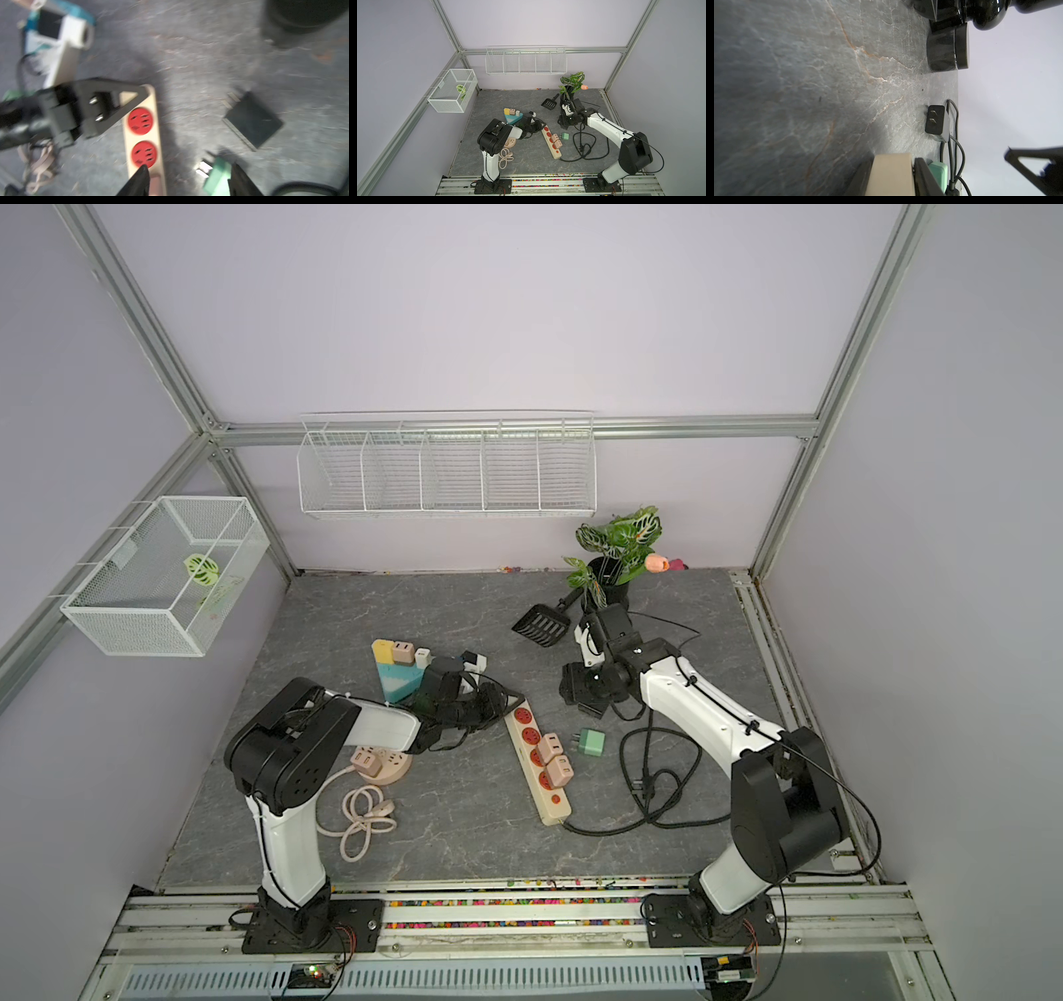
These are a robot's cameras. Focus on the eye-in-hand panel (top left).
Edge to edge, the black plug located at x=254, y=120 spans 1.9 in.
